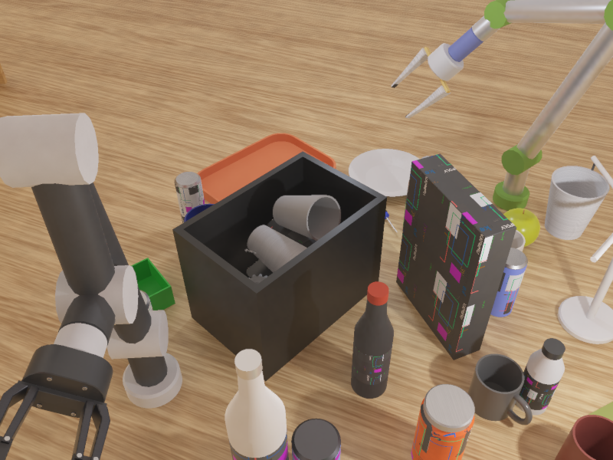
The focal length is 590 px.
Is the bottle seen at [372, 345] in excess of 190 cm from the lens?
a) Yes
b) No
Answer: b
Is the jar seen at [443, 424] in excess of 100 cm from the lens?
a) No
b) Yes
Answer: a
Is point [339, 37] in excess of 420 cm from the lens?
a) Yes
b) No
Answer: b
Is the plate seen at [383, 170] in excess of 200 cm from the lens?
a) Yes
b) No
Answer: b
